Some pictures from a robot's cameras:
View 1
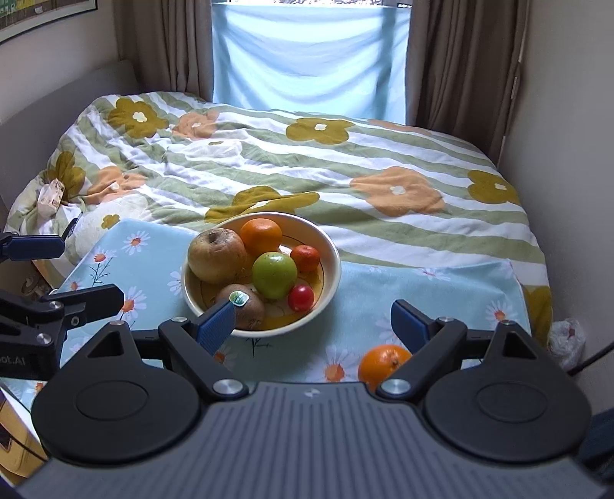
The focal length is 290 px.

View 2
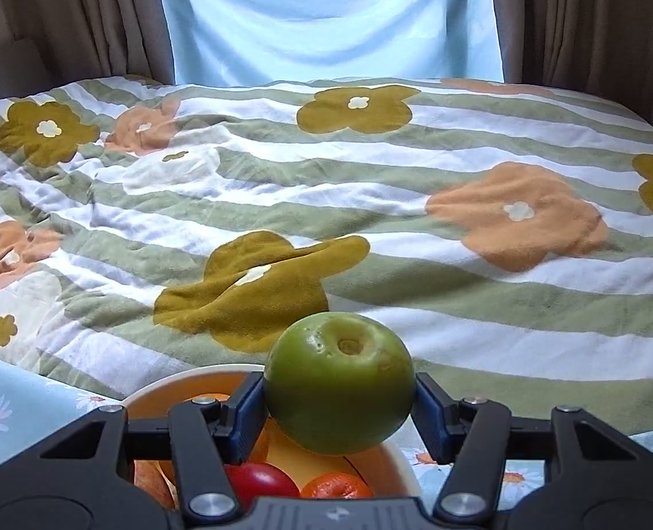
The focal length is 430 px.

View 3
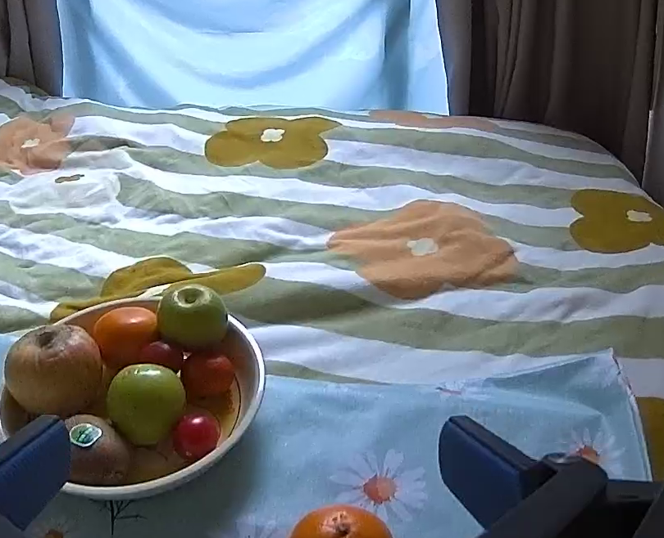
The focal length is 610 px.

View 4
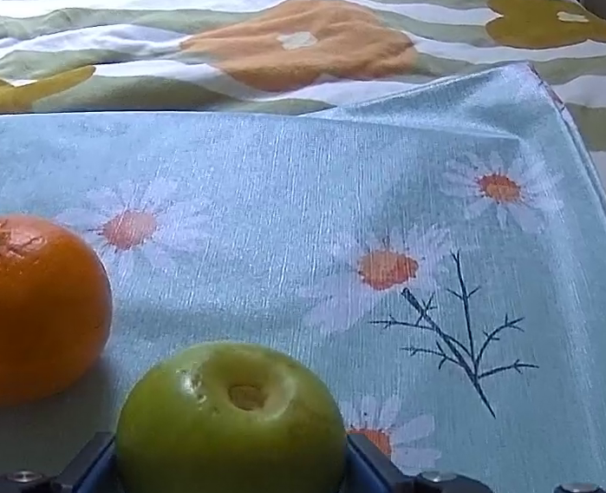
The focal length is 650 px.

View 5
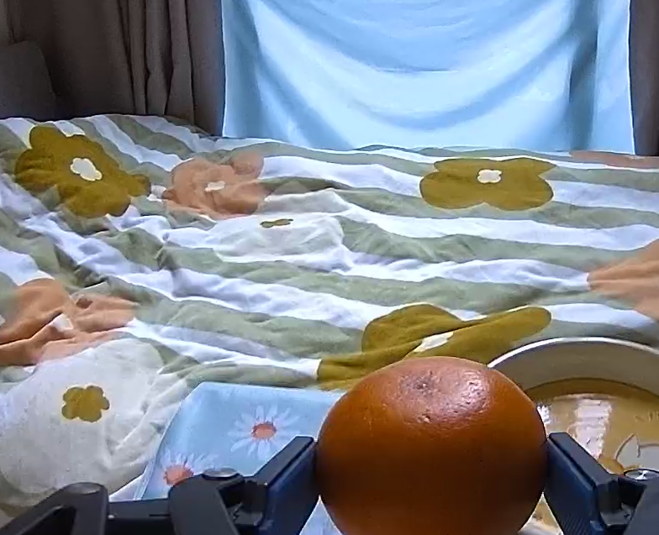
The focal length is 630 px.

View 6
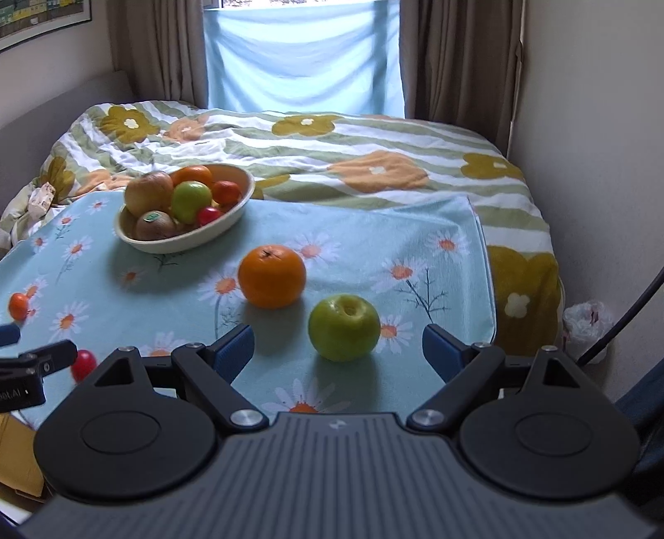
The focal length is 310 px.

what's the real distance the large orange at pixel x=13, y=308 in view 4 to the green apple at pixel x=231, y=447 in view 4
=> About 7.9 cm.
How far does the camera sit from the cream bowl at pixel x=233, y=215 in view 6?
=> About 33.8 cm.
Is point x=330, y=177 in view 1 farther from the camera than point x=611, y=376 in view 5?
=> Yes.
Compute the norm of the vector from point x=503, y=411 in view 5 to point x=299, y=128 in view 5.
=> About 170.5 cm.
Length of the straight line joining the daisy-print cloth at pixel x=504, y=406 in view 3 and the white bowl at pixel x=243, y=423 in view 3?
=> About 20.0 cm.
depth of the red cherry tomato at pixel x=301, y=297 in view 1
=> About 32.0 cm.
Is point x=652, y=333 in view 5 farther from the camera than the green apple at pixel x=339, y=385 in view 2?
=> Yes.
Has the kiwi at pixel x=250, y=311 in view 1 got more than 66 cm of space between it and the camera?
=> No.
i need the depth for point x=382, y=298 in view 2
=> About 52.8 cm.
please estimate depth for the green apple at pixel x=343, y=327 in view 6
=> About 20.9 cm.
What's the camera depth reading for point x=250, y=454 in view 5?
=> About 44.1 cm.
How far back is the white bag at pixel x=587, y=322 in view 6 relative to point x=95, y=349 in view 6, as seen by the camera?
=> About 30.5 cm.
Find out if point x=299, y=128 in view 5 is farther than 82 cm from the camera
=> Yes.
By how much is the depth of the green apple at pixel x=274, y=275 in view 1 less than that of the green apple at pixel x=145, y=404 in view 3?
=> 6.3 cm.
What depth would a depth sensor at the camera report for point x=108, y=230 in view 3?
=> About 102.3 cm.
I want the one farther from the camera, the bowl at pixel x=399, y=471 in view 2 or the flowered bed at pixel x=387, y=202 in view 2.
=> The flowered bed.
